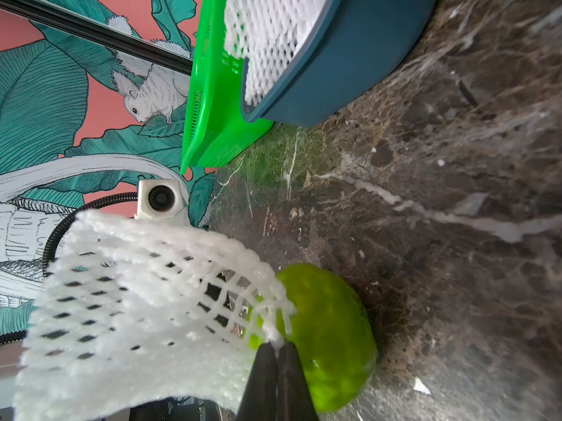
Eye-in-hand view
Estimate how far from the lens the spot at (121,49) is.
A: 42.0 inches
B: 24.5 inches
B
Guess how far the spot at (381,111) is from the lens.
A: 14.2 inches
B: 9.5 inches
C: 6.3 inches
C
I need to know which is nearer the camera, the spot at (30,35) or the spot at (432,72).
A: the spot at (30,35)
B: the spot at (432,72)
B
